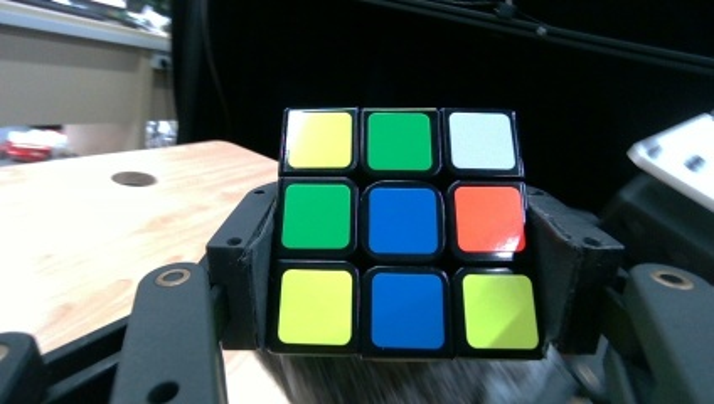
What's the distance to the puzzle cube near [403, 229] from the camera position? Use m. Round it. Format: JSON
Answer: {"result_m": 0.09}
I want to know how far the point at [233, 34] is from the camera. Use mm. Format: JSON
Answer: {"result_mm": 1381}
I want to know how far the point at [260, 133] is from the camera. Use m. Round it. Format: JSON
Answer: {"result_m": 1.49}
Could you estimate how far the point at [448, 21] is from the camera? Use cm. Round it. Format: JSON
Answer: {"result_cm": 110}
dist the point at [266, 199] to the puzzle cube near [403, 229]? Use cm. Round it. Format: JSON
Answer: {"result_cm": 4}
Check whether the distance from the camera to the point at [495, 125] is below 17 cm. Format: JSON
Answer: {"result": true}
